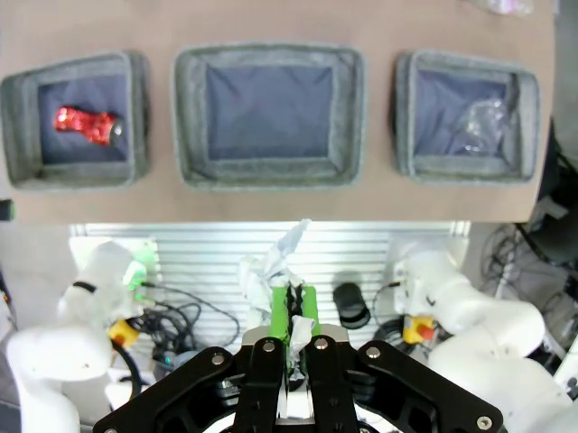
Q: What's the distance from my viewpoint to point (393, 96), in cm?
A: 52.8cm
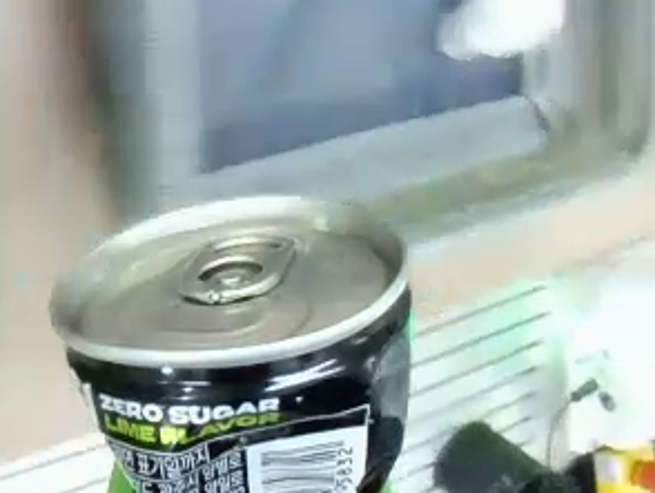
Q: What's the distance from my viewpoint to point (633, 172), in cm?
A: 41.5cm
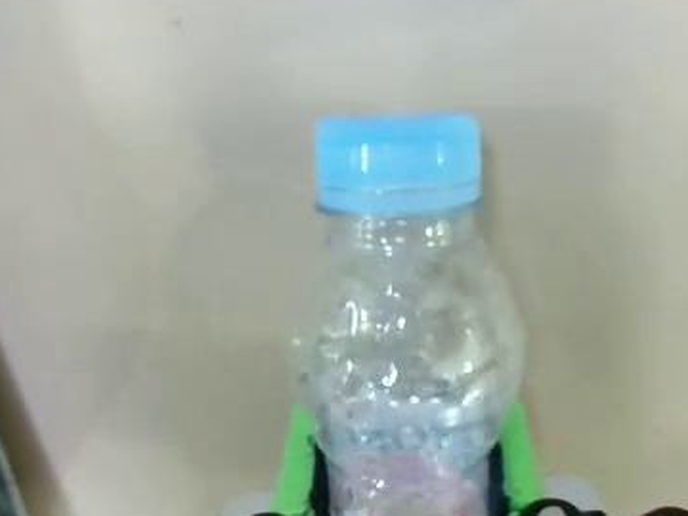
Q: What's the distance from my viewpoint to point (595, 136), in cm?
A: 14.8cm
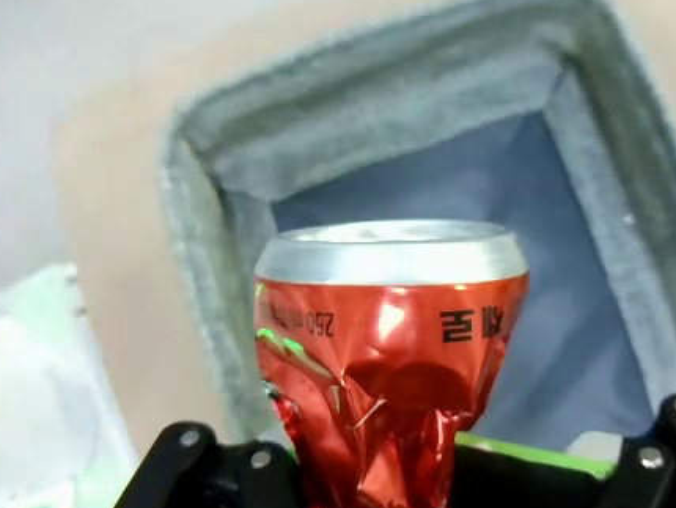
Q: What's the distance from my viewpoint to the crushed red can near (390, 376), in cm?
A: 10.2cm
